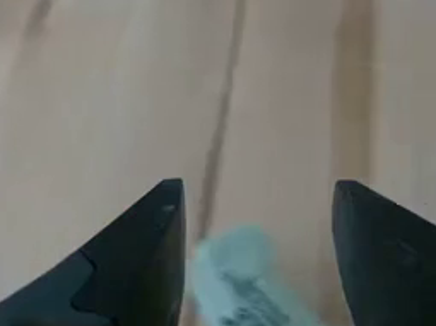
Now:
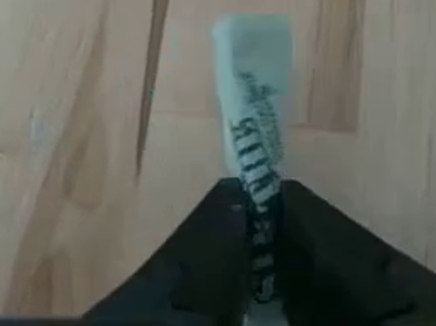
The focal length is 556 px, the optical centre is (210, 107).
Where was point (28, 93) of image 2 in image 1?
hidden
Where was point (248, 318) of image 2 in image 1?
on the gripper
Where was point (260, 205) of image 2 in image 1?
on the gripper
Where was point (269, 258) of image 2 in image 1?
on the gripper
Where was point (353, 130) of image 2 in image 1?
hidden
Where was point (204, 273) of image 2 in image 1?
on the gripper
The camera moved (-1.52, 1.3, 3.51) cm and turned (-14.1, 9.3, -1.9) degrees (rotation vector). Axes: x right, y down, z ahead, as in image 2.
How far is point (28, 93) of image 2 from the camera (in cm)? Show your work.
In image 1: hidden, so can't triangulate
Depth ≈ 12.3 cm
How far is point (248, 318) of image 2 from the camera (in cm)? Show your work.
In image 1: it moves with the camera, so can't triangulate
Depth ≈ 10.2 cm
